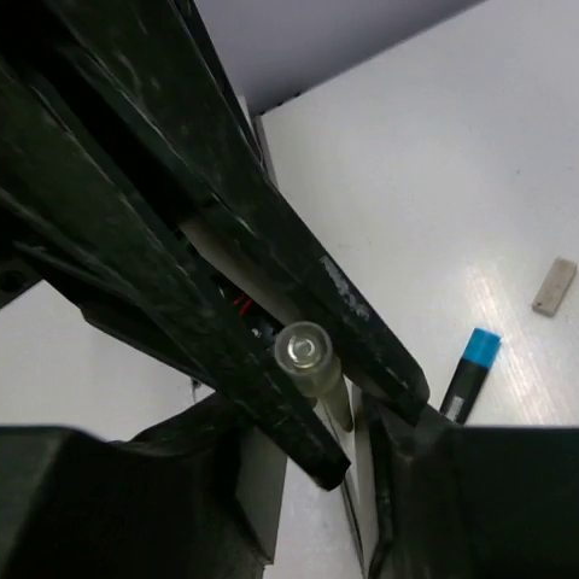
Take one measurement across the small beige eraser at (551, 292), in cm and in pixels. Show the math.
True span ≈ 5.7 cm
Opposite edges: (541, 313), (567, 260)
Span in the image = sqrt((567 - 541)^2 + (313 - 260)^2) = 59 px
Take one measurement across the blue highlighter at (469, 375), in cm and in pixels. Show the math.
True span ≈ 2.6 cm
Opposite edges: (456, 369), (484, 382)
Span in the image = sqrt((484 - 456)^2 + (382 - 369)^2) = 31 px
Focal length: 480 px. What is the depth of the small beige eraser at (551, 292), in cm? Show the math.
Depth = focal length * true span / span in the image = 480 * 5.7 / 59 = 46.4 cm
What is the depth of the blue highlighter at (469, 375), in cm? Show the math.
Depth = focal length * true span / span in the image = 480 * 2.6 / 31 = 40.3 cm
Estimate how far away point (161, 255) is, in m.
0.067
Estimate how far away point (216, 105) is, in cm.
6.9
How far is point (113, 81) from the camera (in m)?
0.062
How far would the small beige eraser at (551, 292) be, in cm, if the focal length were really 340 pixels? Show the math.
Depth = focal length * true span / span in the image = 340 * 5.7 / 59 = 32.8 cm
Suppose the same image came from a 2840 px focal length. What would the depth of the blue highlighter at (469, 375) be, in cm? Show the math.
Depth = focal length * true span / span in the image = 2840 * 2.6 / 31 = 238.2 cm
